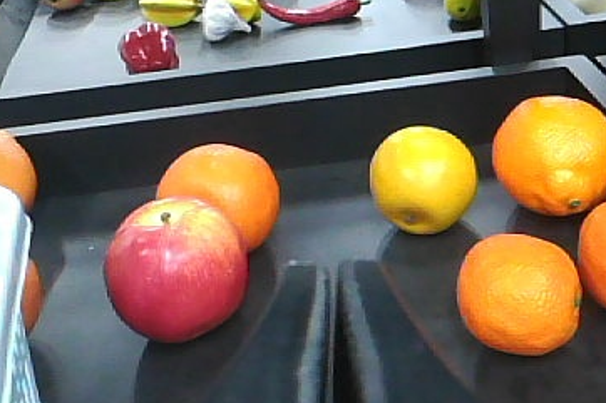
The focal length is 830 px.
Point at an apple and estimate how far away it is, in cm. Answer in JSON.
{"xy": [174, 268], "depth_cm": 52.9}
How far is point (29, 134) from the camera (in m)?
0.777
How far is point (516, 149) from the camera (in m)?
0.633
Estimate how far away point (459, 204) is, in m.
0.628
